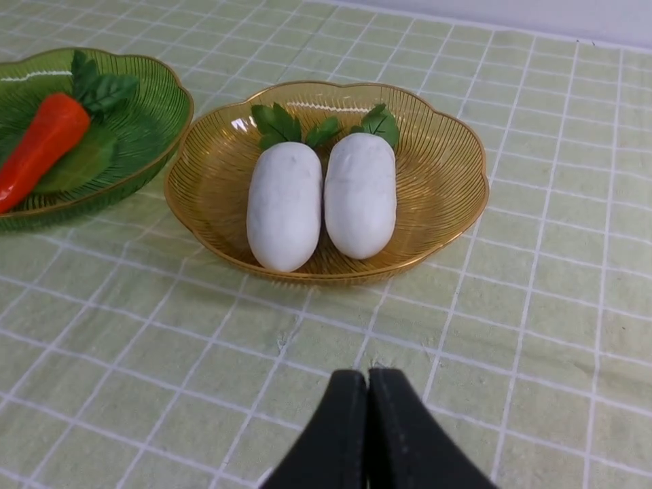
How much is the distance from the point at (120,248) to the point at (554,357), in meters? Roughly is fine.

0.32

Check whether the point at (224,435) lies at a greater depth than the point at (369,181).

No.

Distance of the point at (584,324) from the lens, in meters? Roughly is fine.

0.41

